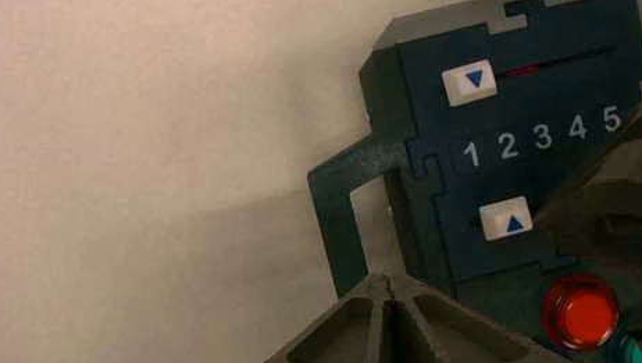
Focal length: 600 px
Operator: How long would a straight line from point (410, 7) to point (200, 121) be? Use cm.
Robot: Approximately 12.9 cm.
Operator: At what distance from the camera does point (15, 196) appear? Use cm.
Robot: Roughly 33.1 cm from the viewpoint.
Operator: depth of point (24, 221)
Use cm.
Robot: Somewhere near 33.2 cm.
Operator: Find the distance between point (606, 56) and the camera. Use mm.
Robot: The depth is 242 mm.
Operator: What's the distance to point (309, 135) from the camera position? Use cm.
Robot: The camera is 33.0 cm from point (309, 135).
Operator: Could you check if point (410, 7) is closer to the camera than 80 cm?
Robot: yep
